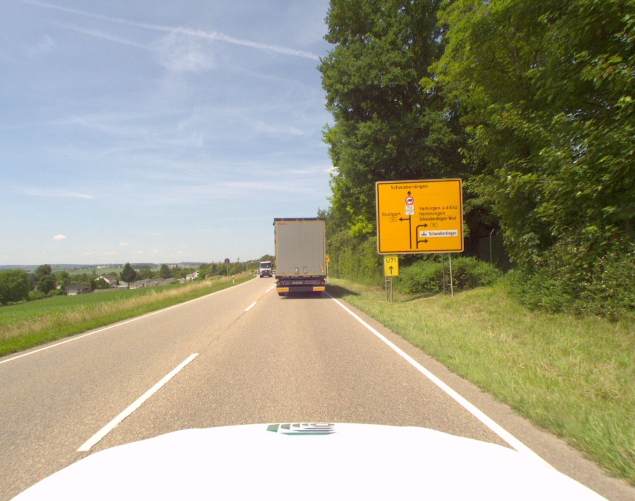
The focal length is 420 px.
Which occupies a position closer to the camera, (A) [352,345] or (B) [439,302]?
(A) [352,345]

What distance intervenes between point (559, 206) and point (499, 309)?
3614 mm

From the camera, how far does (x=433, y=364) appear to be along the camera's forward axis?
6474 millimetres

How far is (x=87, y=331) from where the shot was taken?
38.2 feet

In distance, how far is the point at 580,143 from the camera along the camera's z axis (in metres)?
8.91

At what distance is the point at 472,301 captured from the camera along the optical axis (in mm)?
14531

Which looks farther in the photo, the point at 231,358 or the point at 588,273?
the point at 588,273

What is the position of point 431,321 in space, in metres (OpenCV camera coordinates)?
(2.81, 1.77, 10.49)

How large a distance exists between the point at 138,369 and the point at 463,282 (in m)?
15.3

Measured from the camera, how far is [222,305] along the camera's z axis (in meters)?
18.2

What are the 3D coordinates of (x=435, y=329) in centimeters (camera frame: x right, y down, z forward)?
(260, 176, 942)

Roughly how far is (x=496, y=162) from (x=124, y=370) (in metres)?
12.8

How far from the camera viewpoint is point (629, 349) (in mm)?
7048

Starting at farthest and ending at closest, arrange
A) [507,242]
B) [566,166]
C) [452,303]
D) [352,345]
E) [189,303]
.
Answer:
1. [189,303]
2. [452,303]
3. [507,242]
4. [566,166]
5. [352,345]

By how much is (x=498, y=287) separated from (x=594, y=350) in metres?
8.90

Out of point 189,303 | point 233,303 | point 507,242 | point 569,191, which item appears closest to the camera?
point 569,191

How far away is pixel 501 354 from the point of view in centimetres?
673

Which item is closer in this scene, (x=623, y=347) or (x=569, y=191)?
(x=623, y=347)

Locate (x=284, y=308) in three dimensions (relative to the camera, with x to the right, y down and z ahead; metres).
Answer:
(-1.29, 2.20, 15.79)

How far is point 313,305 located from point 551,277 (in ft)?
28.6

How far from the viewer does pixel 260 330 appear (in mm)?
10161

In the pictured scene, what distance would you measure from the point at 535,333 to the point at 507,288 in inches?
244

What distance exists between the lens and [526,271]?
12547mm
